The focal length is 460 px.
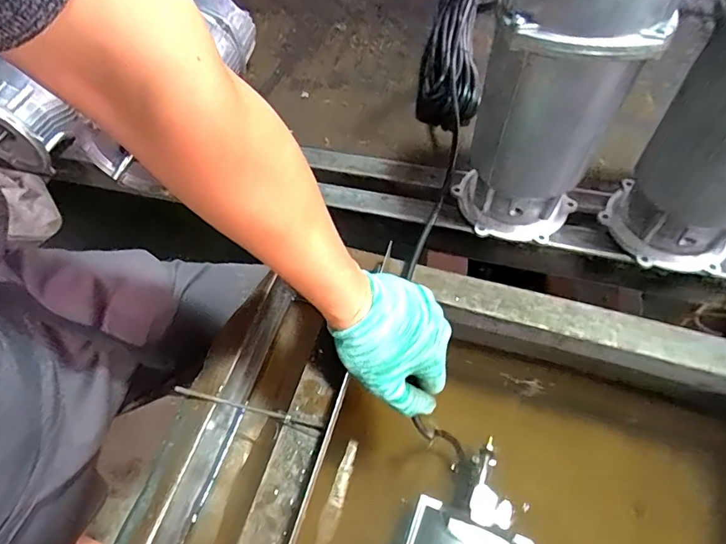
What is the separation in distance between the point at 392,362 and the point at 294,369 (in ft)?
0.779

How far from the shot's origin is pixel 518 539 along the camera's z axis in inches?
18.96

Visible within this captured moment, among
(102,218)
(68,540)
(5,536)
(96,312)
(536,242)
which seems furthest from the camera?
(102,218)

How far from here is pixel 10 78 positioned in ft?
1.904

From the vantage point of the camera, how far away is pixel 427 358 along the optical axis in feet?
1.291

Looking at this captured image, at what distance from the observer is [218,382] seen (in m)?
0.459

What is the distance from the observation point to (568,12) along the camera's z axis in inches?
14.56

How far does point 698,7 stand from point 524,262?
21.78 inches

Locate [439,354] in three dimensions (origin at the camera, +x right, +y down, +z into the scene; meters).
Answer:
(0.064, 0.070, 0.397)

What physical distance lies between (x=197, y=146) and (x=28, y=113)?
1.681ft

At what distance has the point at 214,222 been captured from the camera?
30.8 cm

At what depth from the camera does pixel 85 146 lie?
56.7 cm

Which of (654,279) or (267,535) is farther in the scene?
(654,279)

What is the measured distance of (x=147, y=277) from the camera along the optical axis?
53.6 centimetres

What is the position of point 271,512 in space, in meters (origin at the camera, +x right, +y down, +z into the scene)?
(-0.079, 0.206, 0.390)

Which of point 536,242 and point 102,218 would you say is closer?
point 536,242

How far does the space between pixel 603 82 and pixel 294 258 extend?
0.884 ft

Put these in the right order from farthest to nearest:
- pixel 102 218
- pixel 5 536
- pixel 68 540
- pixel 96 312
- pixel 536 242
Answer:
pixel 102 218, pixel 68 540, pixel 536 242, pixel 96 312, pixel 5 536

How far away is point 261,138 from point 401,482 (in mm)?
455

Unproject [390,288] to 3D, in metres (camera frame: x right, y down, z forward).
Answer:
(0.024, 0.015, 0.424)

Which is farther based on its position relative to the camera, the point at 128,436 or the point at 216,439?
the point at 128,436

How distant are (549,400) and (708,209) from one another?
0.310 meters

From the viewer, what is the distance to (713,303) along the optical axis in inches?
21.80
